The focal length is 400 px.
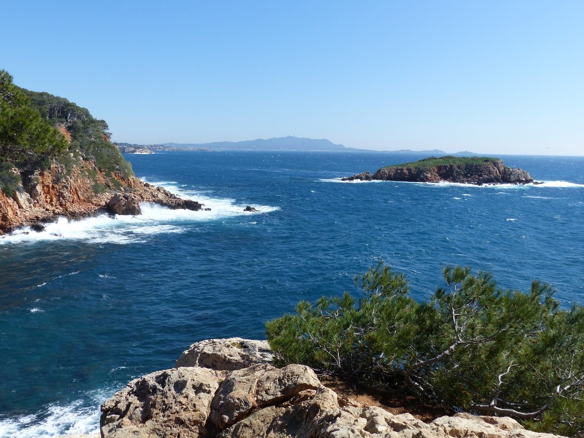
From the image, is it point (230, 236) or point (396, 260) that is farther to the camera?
point (230, 236)

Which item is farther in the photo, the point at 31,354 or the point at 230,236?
the point at 230,236

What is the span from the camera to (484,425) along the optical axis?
6.79 meters

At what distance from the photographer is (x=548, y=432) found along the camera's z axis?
7.74m

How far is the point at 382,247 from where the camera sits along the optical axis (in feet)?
140

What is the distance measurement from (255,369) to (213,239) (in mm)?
36710

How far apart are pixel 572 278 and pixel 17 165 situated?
56.1 meters

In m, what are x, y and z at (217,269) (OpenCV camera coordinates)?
(-6.58, 4.43, 35.19)

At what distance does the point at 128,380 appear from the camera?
18.8 meters

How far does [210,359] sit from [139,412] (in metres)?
3.65

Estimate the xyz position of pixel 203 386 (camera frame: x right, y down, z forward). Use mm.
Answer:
(-1907, 3599, 8625)

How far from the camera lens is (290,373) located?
26.9ft

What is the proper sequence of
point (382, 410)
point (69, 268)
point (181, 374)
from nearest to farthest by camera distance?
point (382, 410) < point (181, 374) < point (69, 268)

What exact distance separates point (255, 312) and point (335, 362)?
51.2 feet

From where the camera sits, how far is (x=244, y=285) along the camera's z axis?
3131cm

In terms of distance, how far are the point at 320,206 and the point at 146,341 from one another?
1937 inches

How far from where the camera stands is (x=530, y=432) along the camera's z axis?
645 cm

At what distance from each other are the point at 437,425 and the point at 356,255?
108 feet

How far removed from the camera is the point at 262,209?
211ft

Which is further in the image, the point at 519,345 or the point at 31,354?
the point at 31,354

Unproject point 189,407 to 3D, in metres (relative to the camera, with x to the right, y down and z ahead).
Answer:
(-2.09, 3.83, 8.15)

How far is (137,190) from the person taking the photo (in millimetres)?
61438

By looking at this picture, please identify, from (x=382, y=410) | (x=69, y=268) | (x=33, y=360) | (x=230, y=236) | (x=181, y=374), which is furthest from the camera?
(x=230, y=236)
